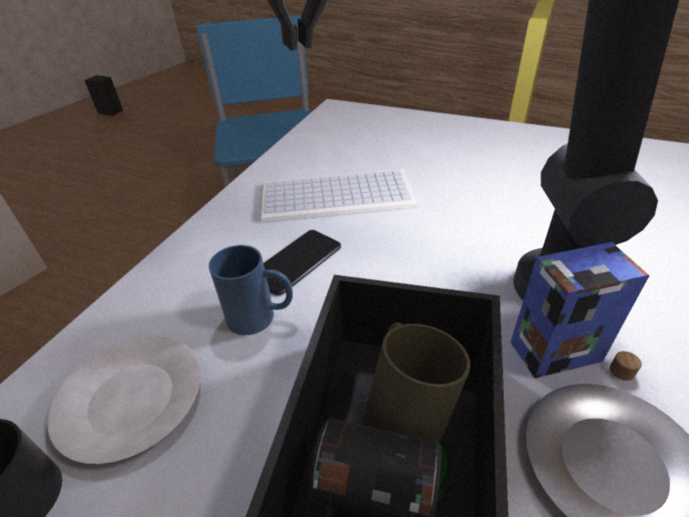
depth order the plate seen at (608, 454) vs the phone seen at (300, 258) - farther	phone
the cylinder seen at (625, 365) distance to camera (mm)	555
measured distance the plate seen at (608, 454) to the cylinder seen at (625, 365) (mm)	118
farther object (the mug seen at (409, 395) | the spot at (176, 397))	spot at (176, 397)
distance from camera to the spot at (634, 356) (mm)	565
the spot at (409, 356) depth (from camera) (mm)	483
